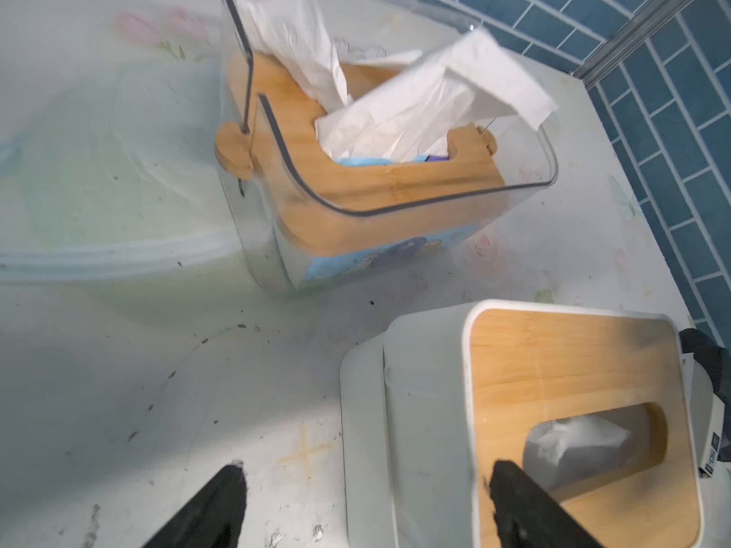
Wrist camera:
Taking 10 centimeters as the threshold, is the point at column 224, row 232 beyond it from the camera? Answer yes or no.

Yes.

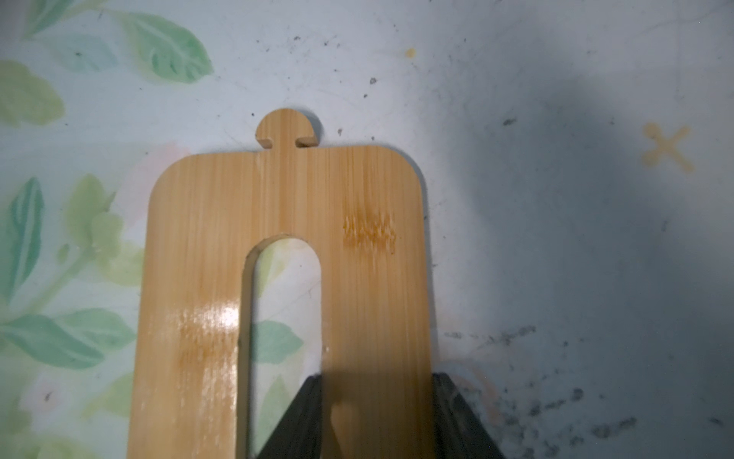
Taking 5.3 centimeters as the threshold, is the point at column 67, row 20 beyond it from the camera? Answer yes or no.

Yes.

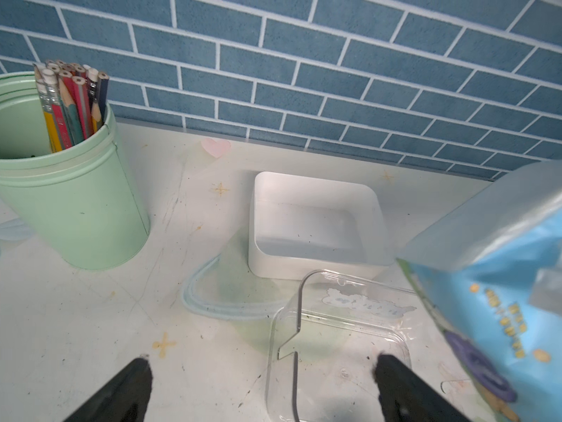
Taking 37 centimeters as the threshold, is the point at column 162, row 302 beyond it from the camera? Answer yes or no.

No.

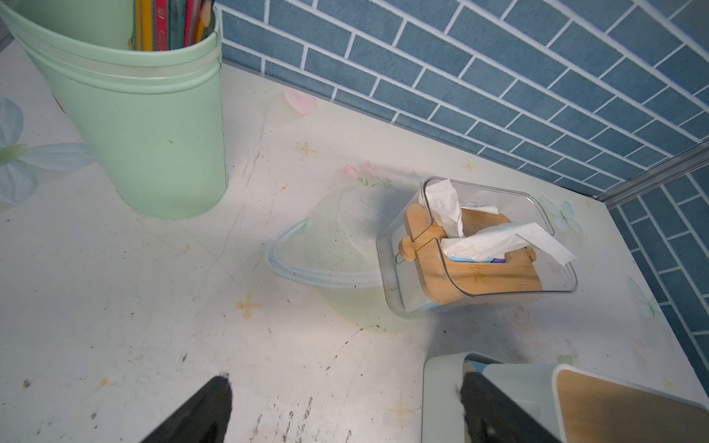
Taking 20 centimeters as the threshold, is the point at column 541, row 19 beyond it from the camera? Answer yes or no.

Yes.

